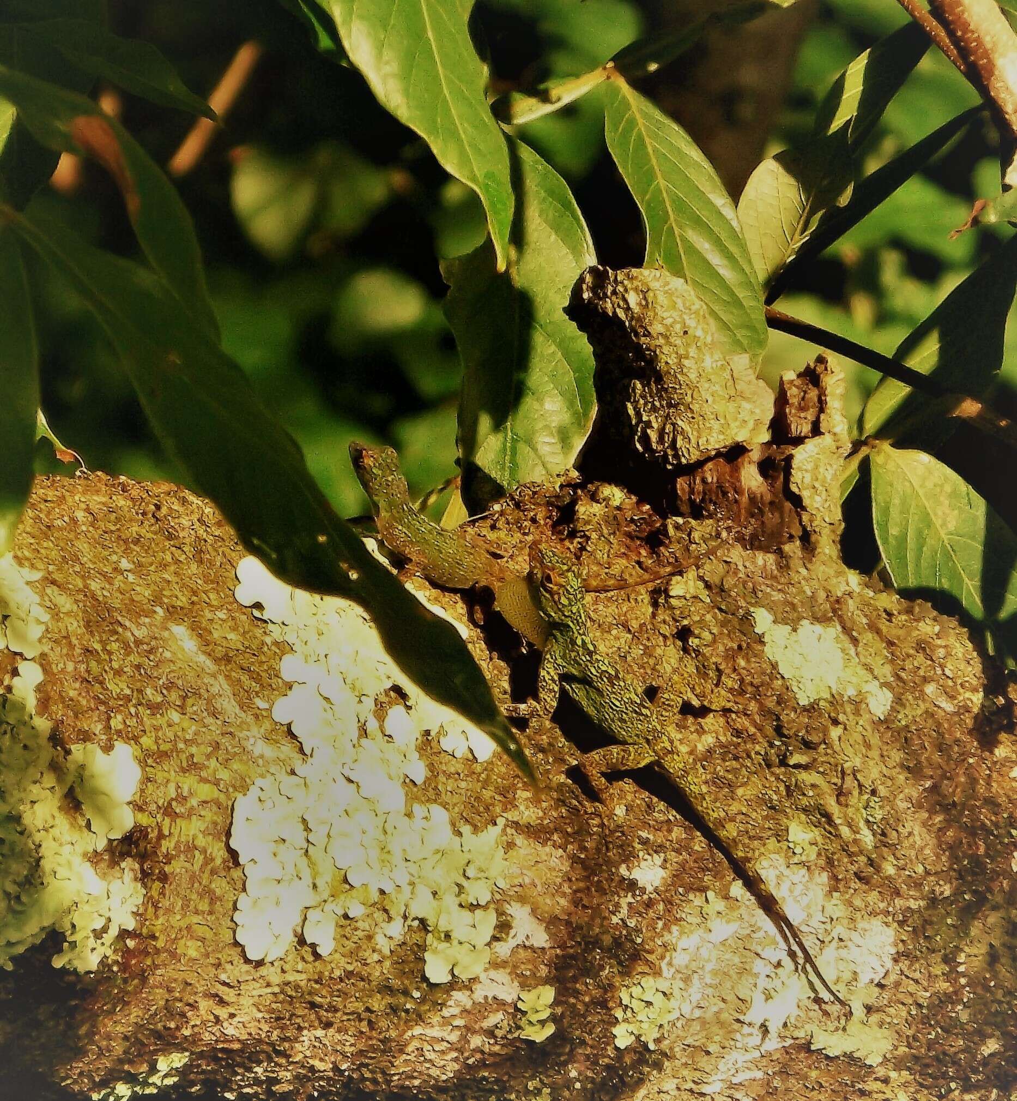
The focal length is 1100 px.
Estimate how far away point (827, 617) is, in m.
0.353
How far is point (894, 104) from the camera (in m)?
0.357
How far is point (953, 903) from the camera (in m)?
0.362
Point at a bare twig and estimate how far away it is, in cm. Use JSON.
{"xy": [218, 106], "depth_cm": 31.7}
